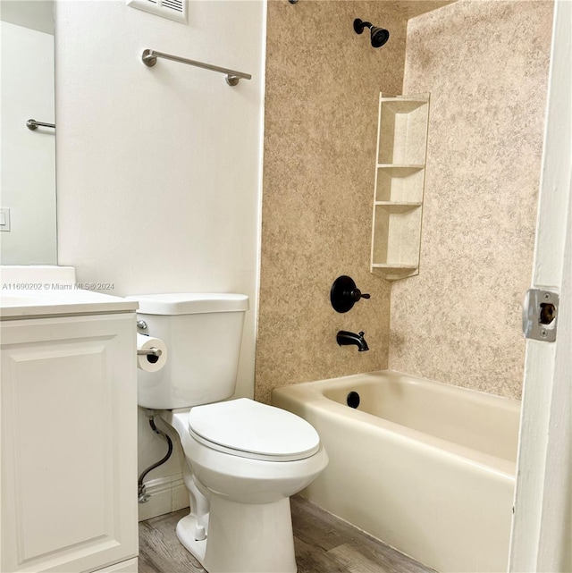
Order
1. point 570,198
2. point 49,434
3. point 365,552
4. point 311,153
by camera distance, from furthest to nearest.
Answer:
point 311,153 > point 365,552 > point 49,434 > point 570,198

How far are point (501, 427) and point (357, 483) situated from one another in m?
0.67

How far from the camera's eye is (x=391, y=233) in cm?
262

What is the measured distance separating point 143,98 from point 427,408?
1794mm

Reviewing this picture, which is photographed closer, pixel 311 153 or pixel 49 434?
pixel 49 434

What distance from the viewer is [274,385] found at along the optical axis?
226 centimetres

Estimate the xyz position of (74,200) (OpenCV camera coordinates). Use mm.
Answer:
(-705, -286, 1716)

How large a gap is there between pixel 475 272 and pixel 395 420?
796mm

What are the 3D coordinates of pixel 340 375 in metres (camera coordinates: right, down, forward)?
(0.27, 0.43, 2.50)

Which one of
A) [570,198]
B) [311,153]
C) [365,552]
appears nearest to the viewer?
[570,198]

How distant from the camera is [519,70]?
2.12 m

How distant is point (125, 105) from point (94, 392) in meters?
1.05

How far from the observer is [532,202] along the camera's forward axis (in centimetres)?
209

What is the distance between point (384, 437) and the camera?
1.78m

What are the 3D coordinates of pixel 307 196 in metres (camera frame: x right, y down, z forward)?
(0.09, -0.40, 2.29)

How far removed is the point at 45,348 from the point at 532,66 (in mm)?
2068

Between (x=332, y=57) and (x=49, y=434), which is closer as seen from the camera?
(x=49, y=434)

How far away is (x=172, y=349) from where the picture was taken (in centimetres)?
173

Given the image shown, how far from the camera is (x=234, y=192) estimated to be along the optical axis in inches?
82.5

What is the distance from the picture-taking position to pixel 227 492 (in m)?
1.49

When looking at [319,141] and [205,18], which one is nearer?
[205,18]

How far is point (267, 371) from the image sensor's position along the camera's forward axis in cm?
224

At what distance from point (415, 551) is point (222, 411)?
0.80 m
